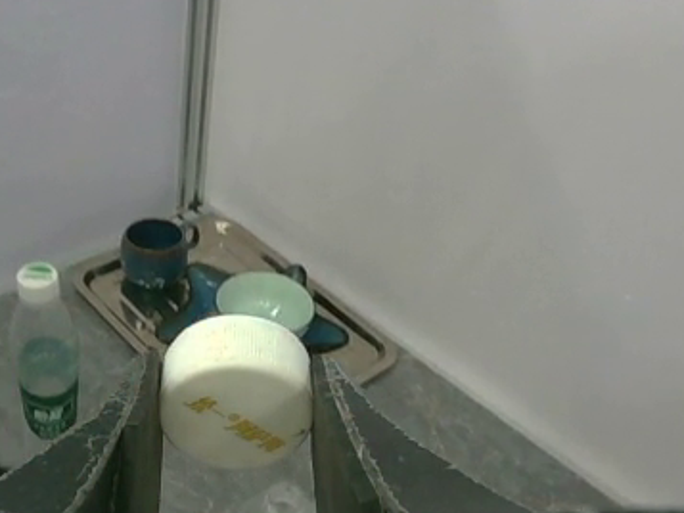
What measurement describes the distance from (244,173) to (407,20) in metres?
0.35

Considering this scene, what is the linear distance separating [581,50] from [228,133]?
50.8cm

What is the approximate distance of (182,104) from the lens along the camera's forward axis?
3.389 ft

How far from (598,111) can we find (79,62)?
0.58 m

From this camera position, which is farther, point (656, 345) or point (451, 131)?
point (451, 131)

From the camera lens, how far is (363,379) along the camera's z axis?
855 millimetres

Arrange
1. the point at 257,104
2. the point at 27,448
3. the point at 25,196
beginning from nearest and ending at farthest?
the point at 27,448 → the point at 25,196 → the point at 257,104

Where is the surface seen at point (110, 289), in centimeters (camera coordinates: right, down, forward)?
(-28.8, 4.2, 90.5)

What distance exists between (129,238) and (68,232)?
0.462 ft

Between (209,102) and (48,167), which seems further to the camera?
(209,102)

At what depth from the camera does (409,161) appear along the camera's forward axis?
2.805 ft

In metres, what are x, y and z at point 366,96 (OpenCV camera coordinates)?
(0.026, -0.181, 0.862)

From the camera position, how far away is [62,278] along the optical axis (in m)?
0.91

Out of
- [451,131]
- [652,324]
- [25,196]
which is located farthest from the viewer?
[25,196]

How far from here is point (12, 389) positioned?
75.3cm

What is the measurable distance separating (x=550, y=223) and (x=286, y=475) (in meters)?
0.36

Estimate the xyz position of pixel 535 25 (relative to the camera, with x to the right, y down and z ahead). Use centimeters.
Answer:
(17.4, -21.0, 70.8)

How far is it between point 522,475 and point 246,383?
2.378ft

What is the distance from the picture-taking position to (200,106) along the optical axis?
1036 millimetres

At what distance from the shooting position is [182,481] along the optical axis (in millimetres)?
704

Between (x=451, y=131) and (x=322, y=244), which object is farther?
(x=322, y=244)

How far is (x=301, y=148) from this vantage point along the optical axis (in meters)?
0.96

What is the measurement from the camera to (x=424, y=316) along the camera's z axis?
91.8cm
